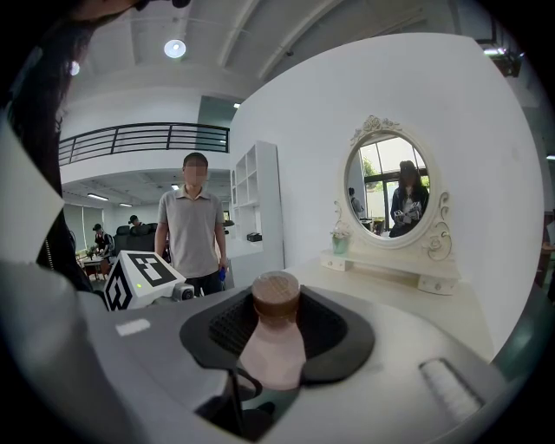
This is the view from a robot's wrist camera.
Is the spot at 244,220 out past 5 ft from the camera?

yes

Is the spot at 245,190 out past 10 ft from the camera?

no

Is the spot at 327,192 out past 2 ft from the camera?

yes

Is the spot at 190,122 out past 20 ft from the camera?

no

